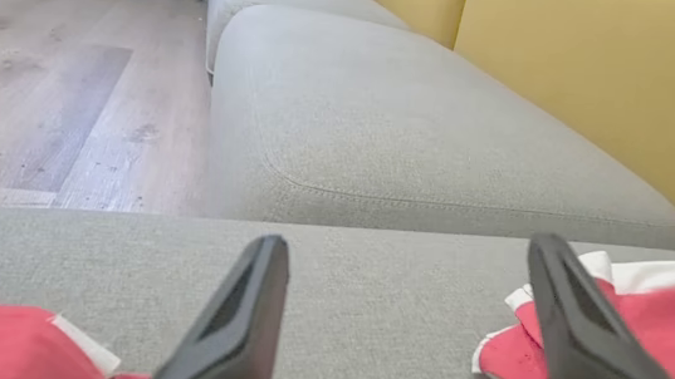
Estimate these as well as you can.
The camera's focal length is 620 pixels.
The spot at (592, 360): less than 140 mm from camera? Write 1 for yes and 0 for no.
1

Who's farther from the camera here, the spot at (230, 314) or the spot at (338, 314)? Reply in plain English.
The spot at (338, 314), by depth.

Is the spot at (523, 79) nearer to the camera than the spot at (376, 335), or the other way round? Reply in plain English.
Looks like the spot at (376, 335).

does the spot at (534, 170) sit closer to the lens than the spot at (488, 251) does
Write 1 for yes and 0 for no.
0

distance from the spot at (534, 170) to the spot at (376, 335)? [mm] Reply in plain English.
I'd say 467 mm.

